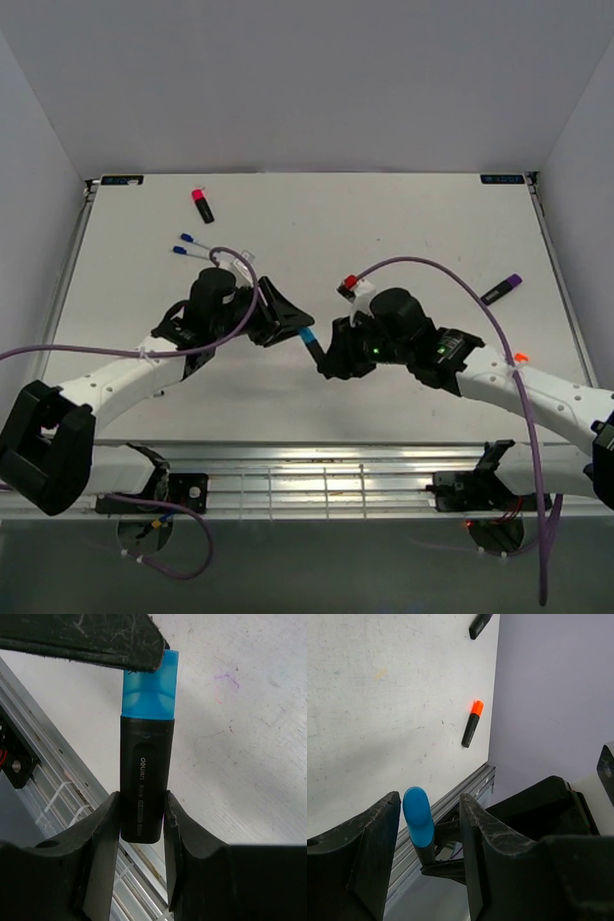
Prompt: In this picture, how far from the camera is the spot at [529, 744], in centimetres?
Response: 72 centimetres

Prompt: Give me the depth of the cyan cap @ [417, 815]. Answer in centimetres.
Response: 14 centimetres

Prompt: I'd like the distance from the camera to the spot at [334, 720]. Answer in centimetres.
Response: 24 centimetres

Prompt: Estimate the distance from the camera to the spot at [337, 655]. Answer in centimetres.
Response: 23 centimetres

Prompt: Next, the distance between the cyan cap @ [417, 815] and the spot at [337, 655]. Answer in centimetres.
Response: 19 centimetres

